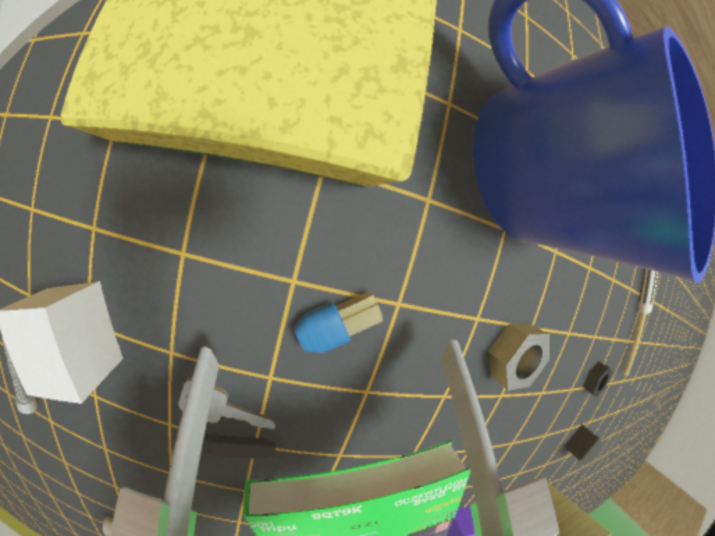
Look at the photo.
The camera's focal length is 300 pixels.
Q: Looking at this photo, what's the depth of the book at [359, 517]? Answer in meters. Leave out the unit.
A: 0.123
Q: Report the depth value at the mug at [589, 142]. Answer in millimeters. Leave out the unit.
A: 62
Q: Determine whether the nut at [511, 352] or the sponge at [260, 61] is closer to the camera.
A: sponge
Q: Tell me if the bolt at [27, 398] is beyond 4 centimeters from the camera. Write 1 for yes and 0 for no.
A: 1
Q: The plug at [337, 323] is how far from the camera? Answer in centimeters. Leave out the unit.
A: 10.9
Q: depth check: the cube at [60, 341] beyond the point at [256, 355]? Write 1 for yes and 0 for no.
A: 0
